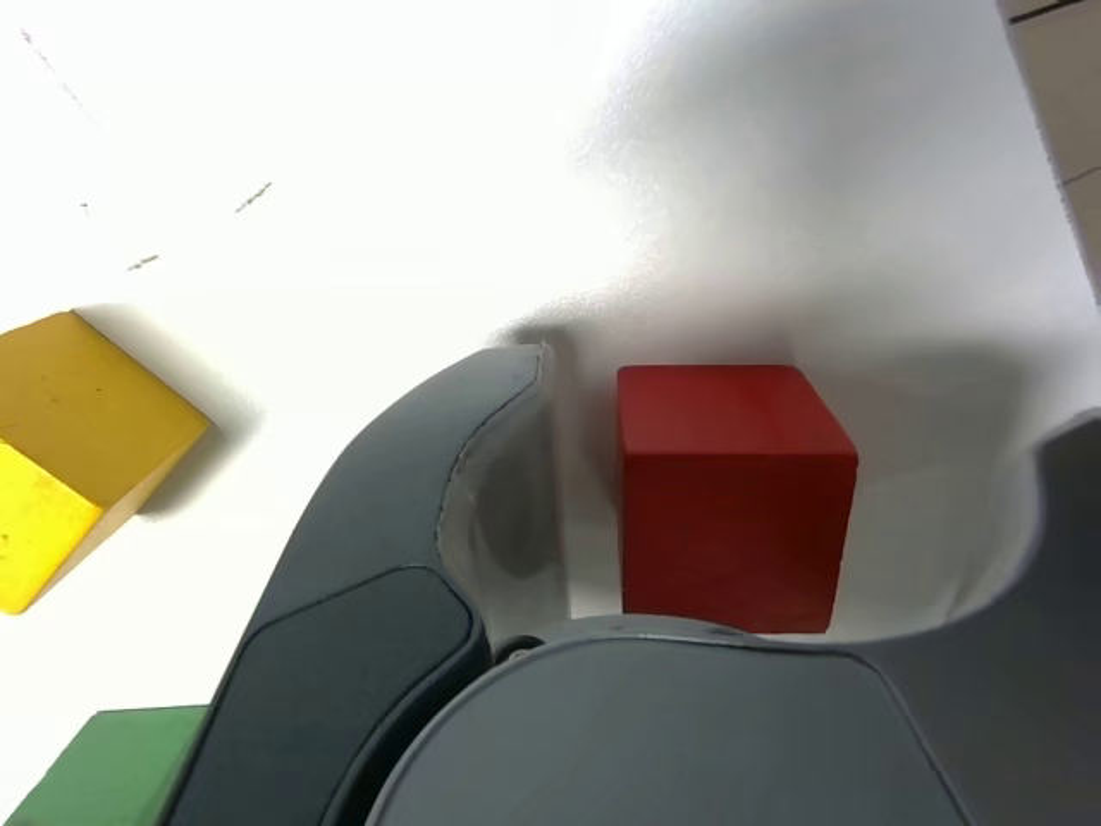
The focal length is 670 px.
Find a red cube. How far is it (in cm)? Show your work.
Pixel: (731, 525)
Edge pixels: (623, 499), (852, 499)
Apparent span = 852 - 623 = 229 px
Physical span: about 3.9 cm
Depth = focal length * physical span / apparent span = 670 * 3.9 / 229 = 11.4 cm
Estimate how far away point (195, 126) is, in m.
0.134
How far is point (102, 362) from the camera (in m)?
0.150
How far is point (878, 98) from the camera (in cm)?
12.4
